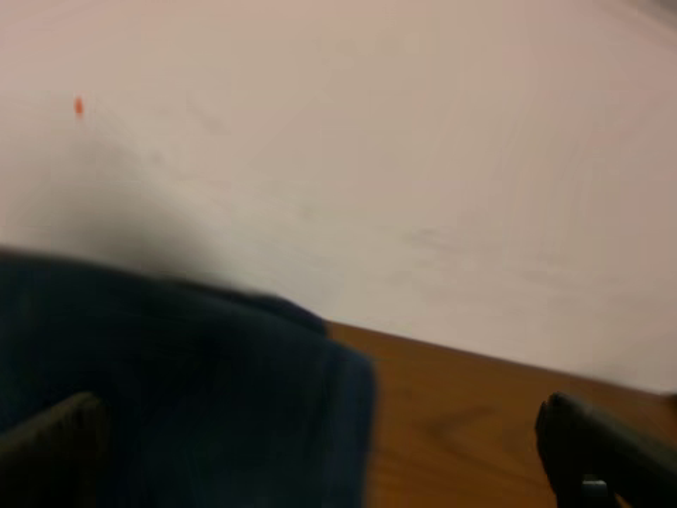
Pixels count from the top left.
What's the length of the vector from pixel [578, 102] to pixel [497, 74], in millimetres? That's roughly 65 millimetres.
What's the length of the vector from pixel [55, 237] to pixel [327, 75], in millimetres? That's roughly 276 millimetres.
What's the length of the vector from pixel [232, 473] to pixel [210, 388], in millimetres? That's roughly 57 millimetres.
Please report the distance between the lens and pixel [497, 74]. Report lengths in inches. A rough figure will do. Maybe 12 inches.
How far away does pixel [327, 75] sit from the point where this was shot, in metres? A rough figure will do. Pixel [327, 75] sits about 0.30 metres away.
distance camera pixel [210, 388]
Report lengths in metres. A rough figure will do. Looks like 0.31 metres.
